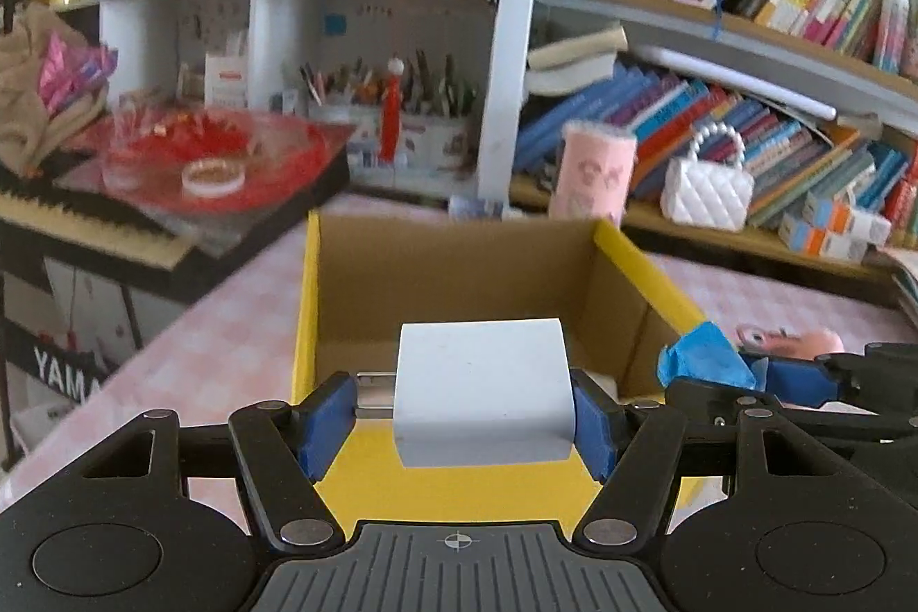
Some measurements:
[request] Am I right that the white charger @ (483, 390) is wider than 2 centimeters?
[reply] Yes
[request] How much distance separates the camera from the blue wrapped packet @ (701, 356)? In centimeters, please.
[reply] 19.2 centimeters
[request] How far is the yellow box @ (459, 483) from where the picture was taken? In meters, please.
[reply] 0.222 meters
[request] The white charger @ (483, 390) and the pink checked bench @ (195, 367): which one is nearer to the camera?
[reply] The white charger
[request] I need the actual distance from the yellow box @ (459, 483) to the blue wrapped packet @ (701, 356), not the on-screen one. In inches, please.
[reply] 4.8 inches
